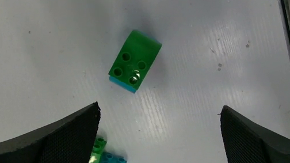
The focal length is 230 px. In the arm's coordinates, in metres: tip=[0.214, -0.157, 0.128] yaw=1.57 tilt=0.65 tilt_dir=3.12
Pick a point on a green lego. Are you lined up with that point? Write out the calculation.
Green lego: pixel (134, 58)
Where the gripper would land if lowered straight down: (162, 74)
Gap right in the image ~ -0.025 m
Gap up in the image ~ 0.025 m
Image right, in the arm's axes = (cos(yaw), sin(yaw)) = (cos(1.57), sin(1.57)) = (0.001, 1.000)
Image up, in the arm's axes = (-sin(yaw), cos(yaw)) = (-1.000, 0.001)
Move = gap right * image right + gap up * image up = -0.025 * (0.001, 1.000) + 0.025 * (-1.000, 0.001) = (-0.025, -0.025) m
New position = tip + move = (0.214, -0.157) + (-0.025, -0.025) = (0.189, -0.182) m
Distance to move = sqrt((-0.025)**2 + (-0.025)**2) = 0.035 m
Lined up (within 0.02 m)? 0.035 >= 0.02, so no
